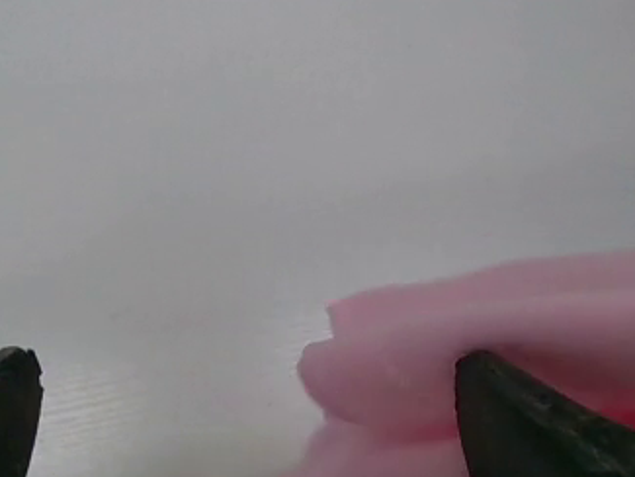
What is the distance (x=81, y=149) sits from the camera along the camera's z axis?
465mm

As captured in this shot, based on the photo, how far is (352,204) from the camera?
19.35 inches

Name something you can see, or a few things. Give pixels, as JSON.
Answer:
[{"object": "pink folds", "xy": [567, 366]}]

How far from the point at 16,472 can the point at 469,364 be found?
85mm

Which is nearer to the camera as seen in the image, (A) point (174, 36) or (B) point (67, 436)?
(B) point (67, 436)

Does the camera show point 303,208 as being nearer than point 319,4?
Yes

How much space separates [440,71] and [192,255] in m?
0.217

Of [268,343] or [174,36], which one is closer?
[268,343]

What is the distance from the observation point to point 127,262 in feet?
1.474

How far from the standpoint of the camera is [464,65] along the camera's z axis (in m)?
0.542

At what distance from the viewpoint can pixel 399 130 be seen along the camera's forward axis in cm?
51.5

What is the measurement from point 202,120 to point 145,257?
0.320 ft

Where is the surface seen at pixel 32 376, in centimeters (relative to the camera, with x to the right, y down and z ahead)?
(-5.6, 2.7, 14.5)

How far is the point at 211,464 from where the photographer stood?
1.389ft

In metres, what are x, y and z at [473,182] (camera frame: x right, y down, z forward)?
(0.103, -0.036, 0.515)

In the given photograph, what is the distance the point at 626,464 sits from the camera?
0.288 ft

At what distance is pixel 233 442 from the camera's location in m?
0.430

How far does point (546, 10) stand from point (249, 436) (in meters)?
0.373
